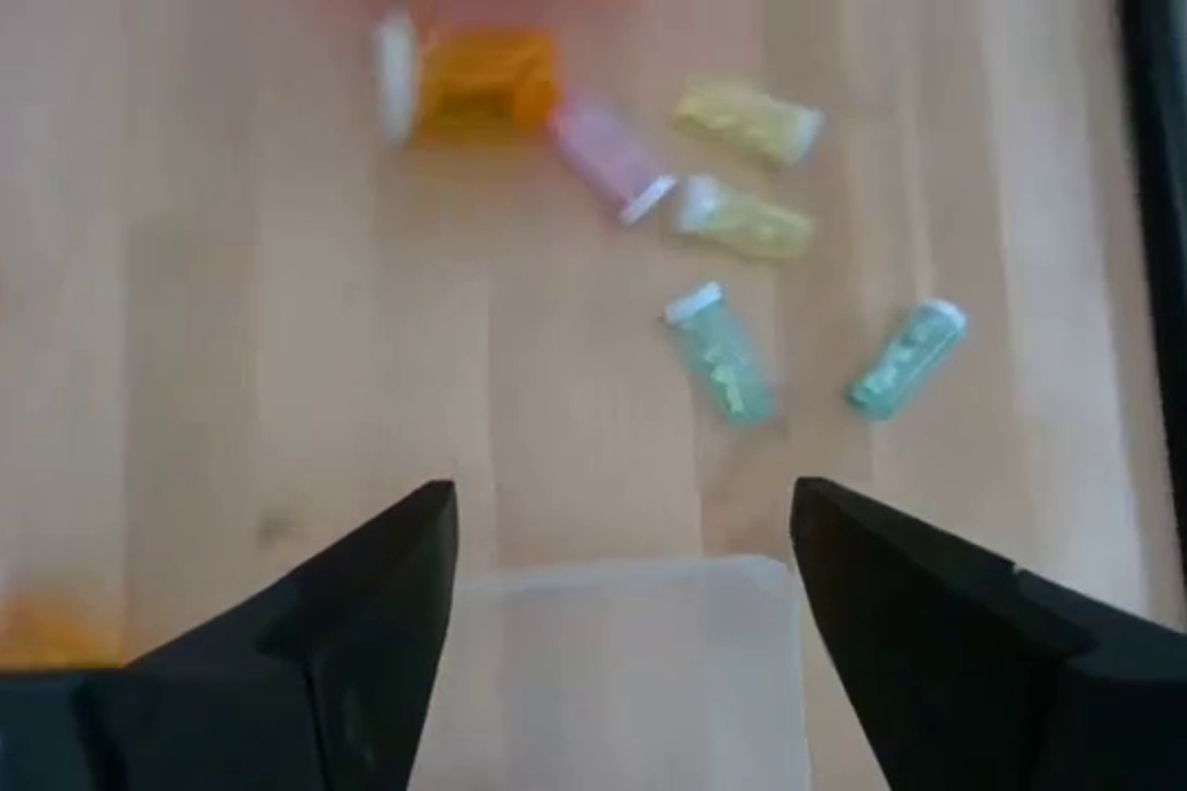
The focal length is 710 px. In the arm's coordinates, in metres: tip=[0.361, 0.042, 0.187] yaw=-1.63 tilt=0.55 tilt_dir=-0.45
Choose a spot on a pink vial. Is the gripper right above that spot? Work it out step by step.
Pink vial: at (609, 157)
Spot straight below the gripper: (477, 505)
Gap right in the picture ≈ 0.055 m
Gap up in the picture ≈ 0.154 m
Picture right, in the arm's axes = (cos(yaw), sin(yaw)) = (cos(-1.63), sin(-1.63)) = (-0.059, -0.998)
Picture up, in the arm's axes = (-sin(yaw), cos(yaw)) = (0.998, -0.059)
Move = gap right × picture right + gap up × picture up = 0.055 × (-0.059, -0.998) + 0.154 × (0.998, -0.059) = (0.150, -0.064) m
Goal = tip + move = (0.361, 0.042) + (0.150, -0.064) = (0.511, -0.022) m
Length of the move = √(0.150² + (-0.064)²) = 0.163 m
Lined up (within 0.02 m)? 0.163 ≥ 0.02, so no
